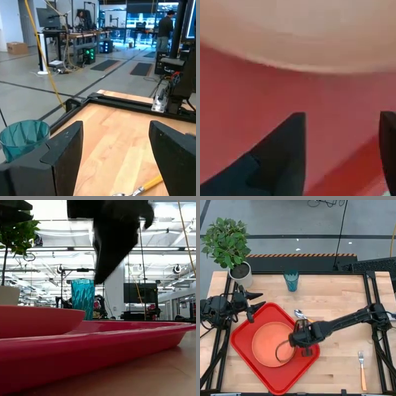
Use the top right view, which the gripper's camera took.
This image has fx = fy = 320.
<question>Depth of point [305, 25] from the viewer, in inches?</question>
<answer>7 inches</answer>
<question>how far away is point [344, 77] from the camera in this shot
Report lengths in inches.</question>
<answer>7 inches</answer>
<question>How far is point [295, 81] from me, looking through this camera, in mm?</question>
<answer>182 millimetres</answer>
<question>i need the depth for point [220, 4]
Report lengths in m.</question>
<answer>0.17 metres</answer>
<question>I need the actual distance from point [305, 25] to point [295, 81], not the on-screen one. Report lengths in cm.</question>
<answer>3 centimetres</answer>
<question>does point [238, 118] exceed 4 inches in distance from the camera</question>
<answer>yes</answer>
